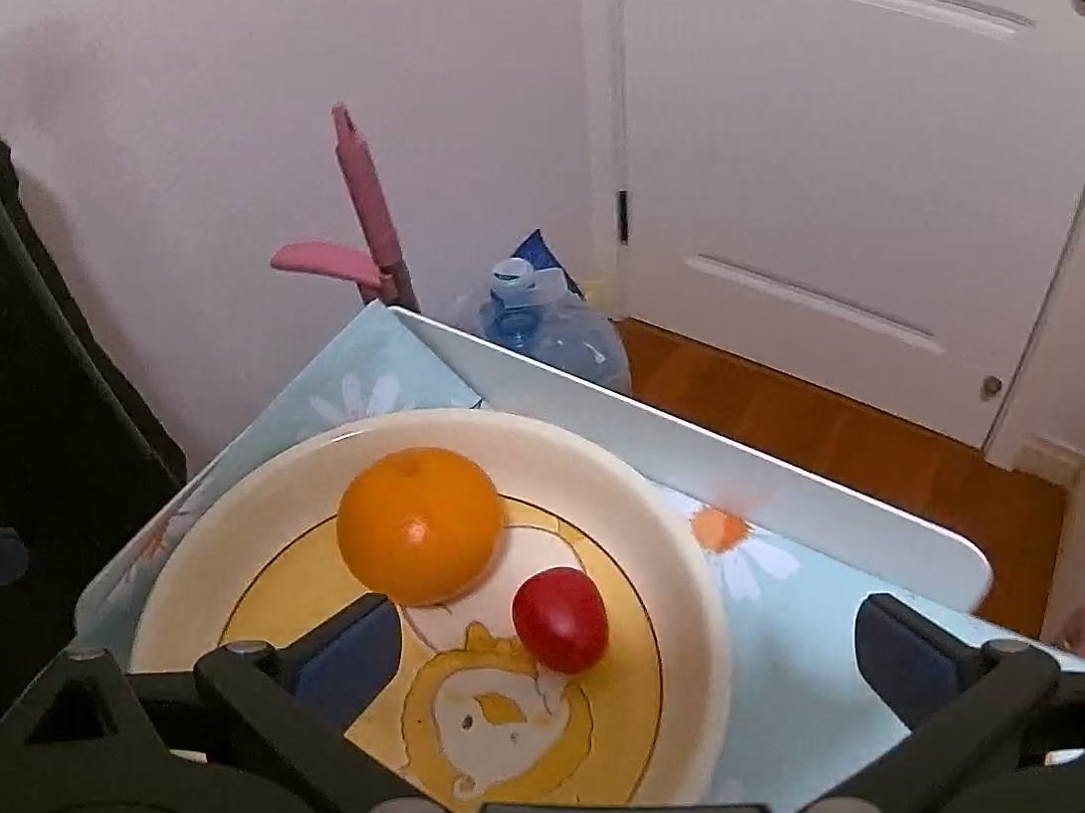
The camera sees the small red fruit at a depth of 228 millimetres.
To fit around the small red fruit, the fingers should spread 29 millimetres.
